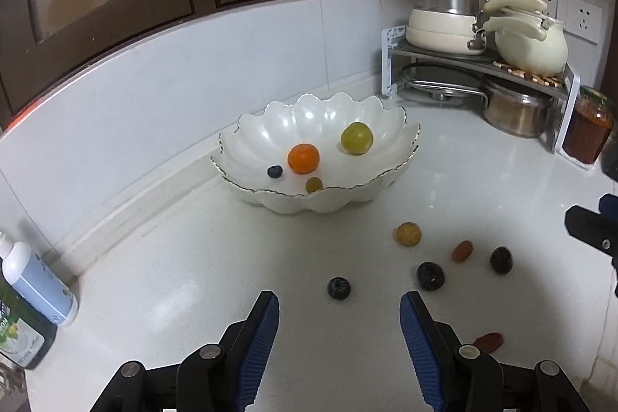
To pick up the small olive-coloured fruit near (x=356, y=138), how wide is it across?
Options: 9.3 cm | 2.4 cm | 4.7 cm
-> 4.7 cm
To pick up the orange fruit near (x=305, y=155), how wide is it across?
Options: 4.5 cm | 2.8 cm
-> 4.5 cm
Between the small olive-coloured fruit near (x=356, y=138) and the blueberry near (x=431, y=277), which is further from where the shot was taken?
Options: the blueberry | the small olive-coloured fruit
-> the small olive-coloured fruit
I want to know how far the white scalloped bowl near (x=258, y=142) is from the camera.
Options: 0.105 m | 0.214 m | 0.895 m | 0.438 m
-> 0.438 m
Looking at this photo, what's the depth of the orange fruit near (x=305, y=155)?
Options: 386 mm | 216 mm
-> 386 mm
